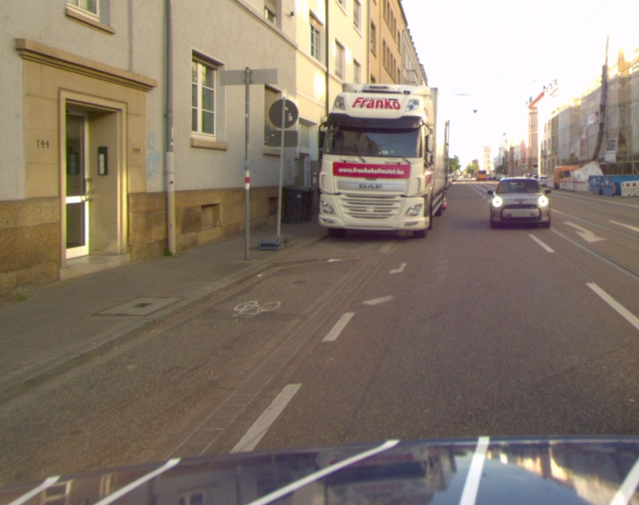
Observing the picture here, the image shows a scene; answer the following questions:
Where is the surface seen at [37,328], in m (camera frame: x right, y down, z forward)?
(-2.64, 0.69, 6.62)

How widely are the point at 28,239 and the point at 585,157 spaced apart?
5047 cm

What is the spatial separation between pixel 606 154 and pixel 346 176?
36409mm

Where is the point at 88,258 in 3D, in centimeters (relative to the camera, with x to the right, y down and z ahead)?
(-319, 0, 937)

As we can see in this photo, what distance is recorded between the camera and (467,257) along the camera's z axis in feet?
32.6

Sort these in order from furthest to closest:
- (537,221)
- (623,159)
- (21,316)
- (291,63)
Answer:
(623,159)
(291,63)
(537,221)
(21,316)

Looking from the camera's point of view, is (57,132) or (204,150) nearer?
(57,132)

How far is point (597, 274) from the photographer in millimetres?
7521

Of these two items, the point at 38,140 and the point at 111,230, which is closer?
the point at 38,140

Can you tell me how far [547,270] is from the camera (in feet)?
26.6

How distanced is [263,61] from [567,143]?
5151cm

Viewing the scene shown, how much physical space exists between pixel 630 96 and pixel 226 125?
3868 cm

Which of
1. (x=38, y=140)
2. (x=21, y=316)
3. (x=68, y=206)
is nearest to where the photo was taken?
(x=21, y=316)

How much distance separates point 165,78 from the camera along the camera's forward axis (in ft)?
32.6

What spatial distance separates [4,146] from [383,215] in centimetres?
654

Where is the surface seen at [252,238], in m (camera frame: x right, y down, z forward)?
(-1.37, -0.40, 13.72)

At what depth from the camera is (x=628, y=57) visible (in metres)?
34.4

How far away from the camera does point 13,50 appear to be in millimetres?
7153

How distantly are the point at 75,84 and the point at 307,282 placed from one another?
4.13m

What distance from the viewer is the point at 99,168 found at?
357 inches

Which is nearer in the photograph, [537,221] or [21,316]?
[21,316]

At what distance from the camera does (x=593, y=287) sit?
263 inches

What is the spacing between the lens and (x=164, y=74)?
9.87 metres
